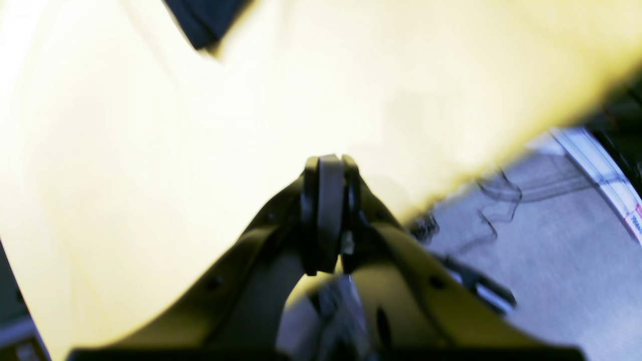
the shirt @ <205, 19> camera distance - 20.0cm
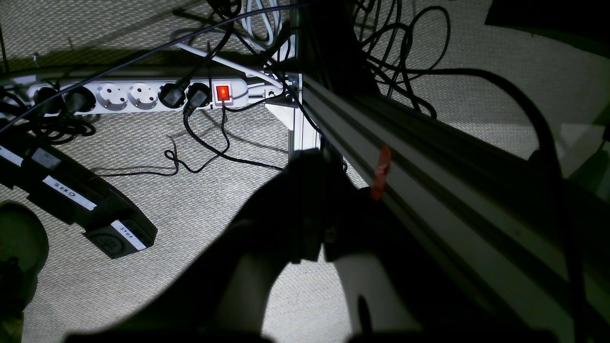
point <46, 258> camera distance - 62.9cm
